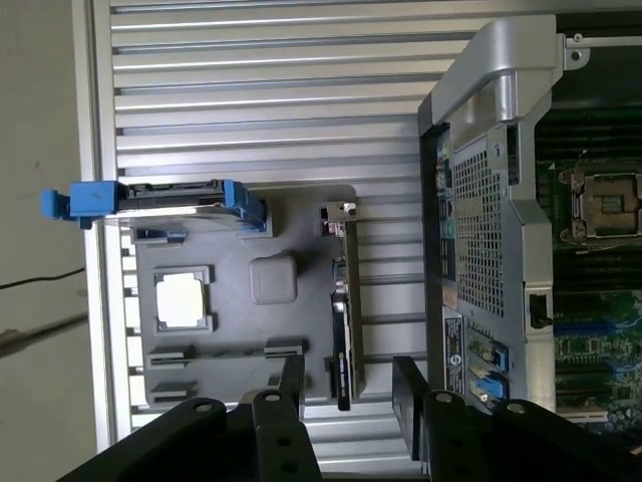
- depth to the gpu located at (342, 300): 318 millimetres.
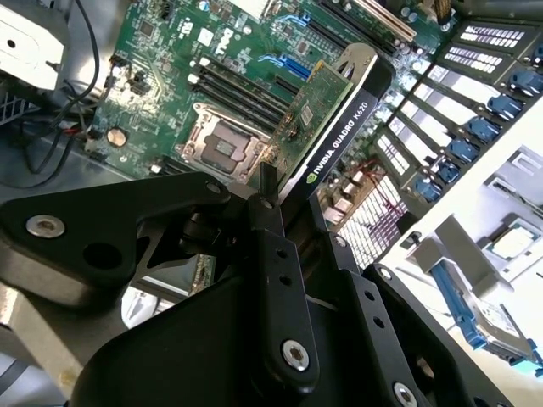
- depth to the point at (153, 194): 93 millimetres.
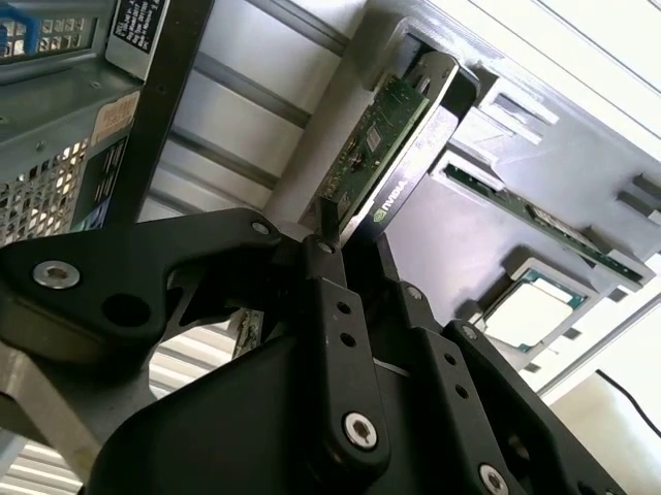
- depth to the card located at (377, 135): 137 millimetres.
